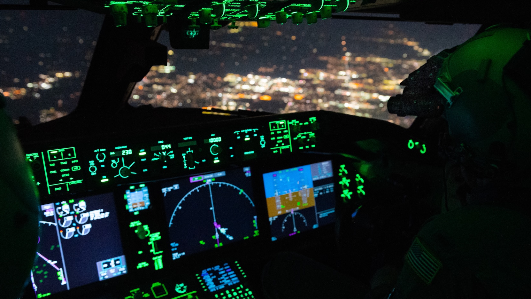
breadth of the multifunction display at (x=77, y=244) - 13 in
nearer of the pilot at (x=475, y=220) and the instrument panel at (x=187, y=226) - the pilot
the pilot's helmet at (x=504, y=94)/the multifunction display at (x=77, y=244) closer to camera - the pilot's helmet
